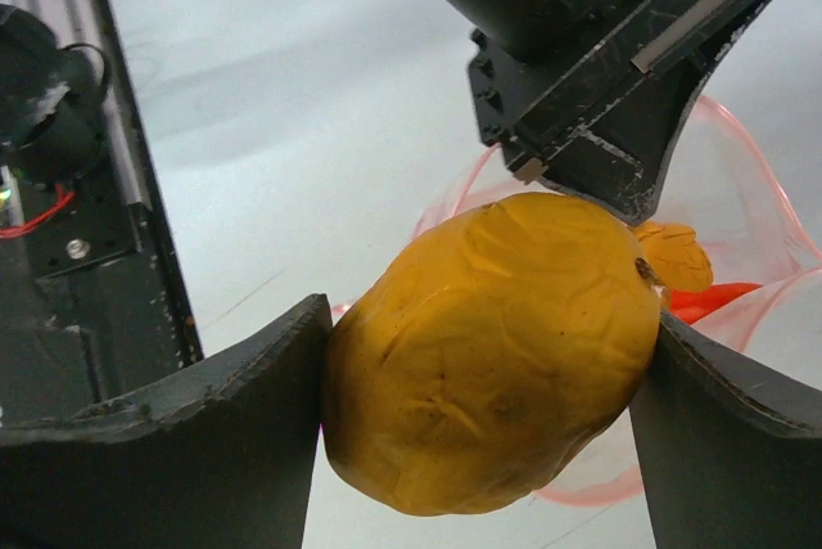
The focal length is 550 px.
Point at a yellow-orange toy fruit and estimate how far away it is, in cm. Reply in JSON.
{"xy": [497, 343], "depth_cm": 10.1}
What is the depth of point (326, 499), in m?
0.381
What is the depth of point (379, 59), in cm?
51.4
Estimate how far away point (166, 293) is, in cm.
42.0
